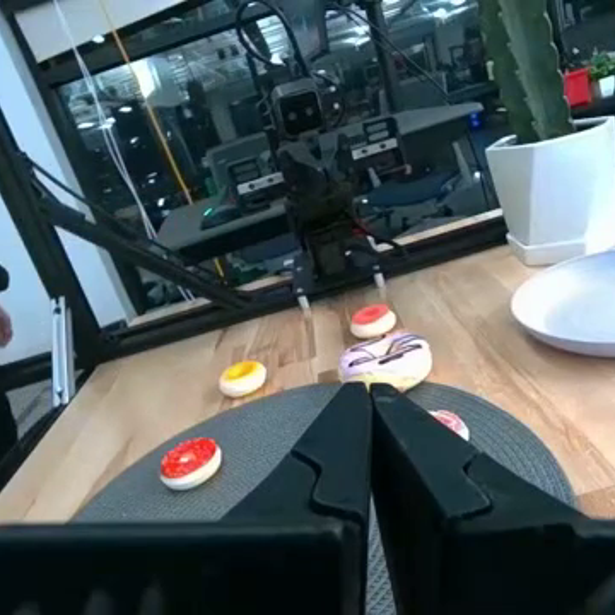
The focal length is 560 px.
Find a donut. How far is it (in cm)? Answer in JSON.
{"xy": [192, 460], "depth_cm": 43.1}
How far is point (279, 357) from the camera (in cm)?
61.8
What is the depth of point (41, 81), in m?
3.349
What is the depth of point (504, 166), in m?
0.639
